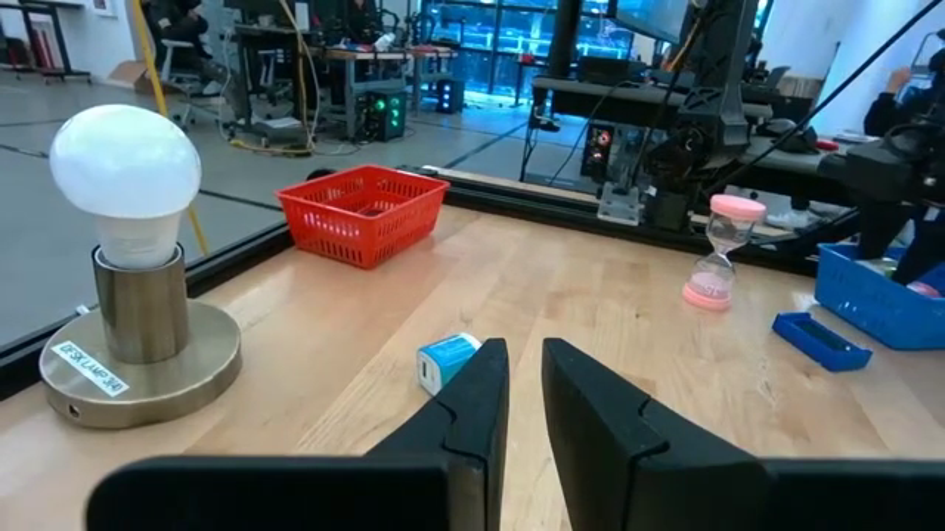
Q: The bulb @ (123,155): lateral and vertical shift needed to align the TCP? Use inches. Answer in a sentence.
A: The planar move that aligns the end effector with the bulb @ (123,155) is 6.5 in to the left and 1.3 in up.
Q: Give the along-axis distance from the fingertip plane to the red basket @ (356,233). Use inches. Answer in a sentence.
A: The remaining forward travel before the fingers are even with the red basket is 12.2 in.
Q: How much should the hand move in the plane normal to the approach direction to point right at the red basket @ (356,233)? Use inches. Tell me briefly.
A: Go 4.6 in to the left and 2.3 in down.
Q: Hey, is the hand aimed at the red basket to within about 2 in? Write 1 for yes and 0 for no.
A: 0
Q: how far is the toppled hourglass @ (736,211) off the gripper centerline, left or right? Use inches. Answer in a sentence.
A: The lateral move that lines the hand up with the toppled hourglass is 8.2 in to the right.
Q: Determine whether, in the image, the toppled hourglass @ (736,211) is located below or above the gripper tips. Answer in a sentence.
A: The toppled hourglass @ (736,211) appears above the gripper tips in the image.
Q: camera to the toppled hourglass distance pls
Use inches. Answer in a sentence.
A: In this image, the depth of the toppled hourglass is roughly 15.9 in.
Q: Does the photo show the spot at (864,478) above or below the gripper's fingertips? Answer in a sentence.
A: The spot at (864,478) appears below the gripper's fingertips in the photo.
